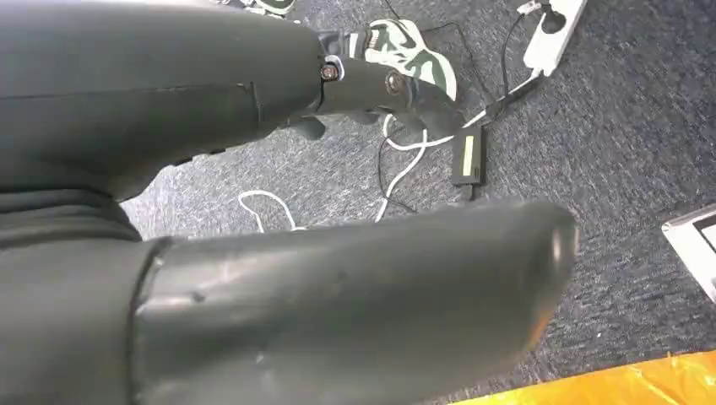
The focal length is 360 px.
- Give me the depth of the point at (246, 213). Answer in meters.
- 0.961 meters
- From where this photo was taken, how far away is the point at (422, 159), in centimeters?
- 69.4 centimeters
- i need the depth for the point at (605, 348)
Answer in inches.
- 18.1 inches
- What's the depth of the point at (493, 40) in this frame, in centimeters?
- 65.9 centimeters
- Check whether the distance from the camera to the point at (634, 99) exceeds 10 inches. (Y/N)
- Y
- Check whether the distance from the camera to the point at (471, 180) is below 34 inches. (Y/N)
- Y
